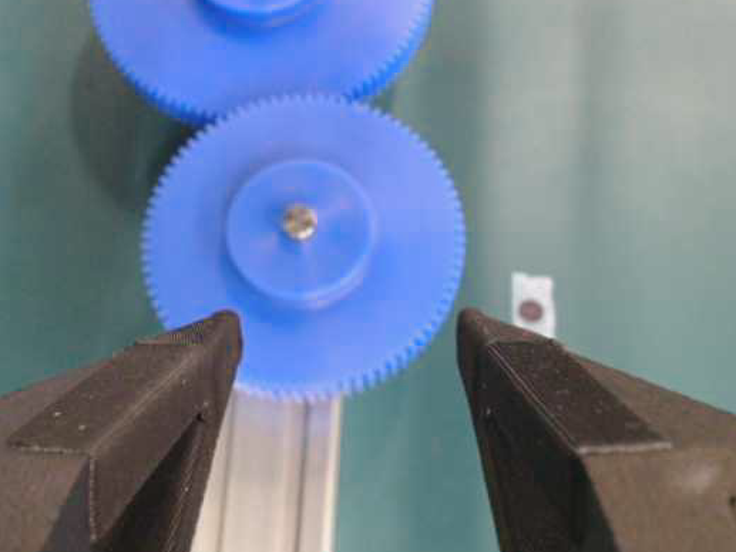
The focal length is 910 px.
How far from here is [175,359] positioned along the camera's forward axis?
0.135 m

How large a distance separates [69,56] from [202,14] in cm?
10.1

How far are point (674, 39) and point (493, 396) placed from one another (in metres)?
0.360

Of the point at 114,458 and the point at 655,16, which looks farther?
the point at 655,16

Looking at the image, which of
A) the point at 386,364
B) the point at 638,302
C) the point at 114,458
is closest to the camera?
the point at 114,458

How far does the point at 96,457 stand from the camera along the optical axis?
0.328ft

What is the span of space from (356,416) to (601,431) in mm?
277

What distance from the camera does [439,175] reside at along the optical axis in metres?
0.344

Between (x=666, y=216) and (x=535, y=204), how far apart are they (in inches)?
2.30

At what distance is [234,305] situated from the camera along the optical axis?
1.079 ft

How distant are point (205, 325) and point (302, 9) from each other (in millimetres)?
252

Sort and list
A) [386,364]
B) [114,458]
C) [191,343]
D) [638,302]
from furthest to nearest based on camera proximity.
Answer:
1. [638,302]
2. [386,364]
3. [191,343]
4. [114,458]

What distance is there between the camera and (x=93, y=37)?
1.487ft

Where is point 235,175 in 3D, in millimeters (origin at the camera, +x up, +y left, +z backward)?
(38, 50, -346)

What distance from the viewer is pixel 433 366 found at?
1.250ft

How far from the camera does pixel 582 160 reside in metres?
0.418

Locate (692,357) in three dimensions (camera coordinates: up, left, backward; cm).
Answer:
(-3.4, -13.6, -37.9)

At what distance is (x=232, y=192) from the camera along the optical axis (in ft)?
1.128

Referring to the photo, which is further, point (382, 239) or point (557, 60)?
point (557, 60)

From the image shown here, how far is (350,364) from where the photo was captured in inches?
12.65

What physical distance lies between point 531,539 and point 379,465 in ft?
0.800

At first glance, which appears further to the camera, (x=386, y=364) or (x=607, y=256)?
(x=607, y=256)

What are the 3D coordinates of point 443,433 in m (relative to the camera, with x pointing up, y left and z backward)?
(-0.064, -0.031, -0.369)
